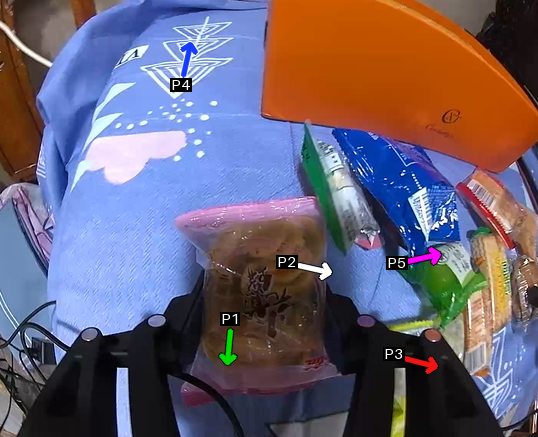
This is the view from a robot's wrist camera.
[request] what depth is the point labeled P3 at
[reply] 0.048 m
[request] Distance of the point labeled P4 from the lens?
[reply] 0.227 m
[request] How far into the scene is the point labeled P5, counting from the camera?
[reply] 0.119 m
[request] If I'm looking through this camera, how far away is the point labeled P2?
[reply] 0.138 m
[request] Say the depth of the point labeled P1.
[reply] 0.084 m
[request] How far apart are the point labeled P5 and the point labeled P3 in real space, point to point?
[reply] 0.093 m
